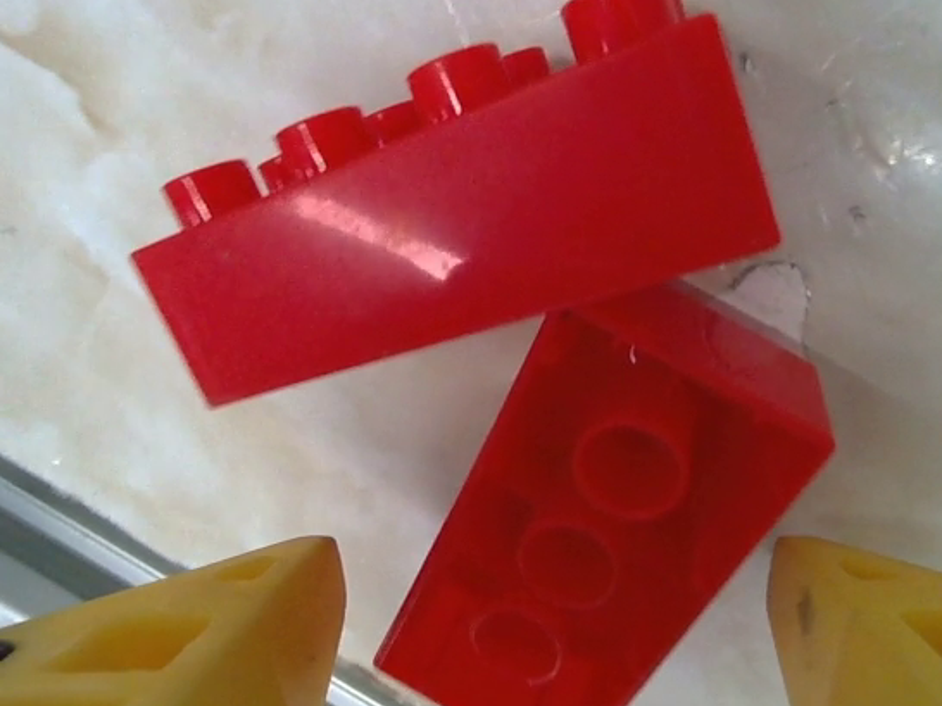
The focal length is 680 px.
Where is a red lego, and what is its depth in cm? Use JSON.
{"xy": [661, 432], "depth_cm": 7.2}
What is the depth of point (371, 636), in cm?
12.6
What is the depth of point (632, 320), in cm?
7.1
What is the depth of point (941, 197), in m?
0.078
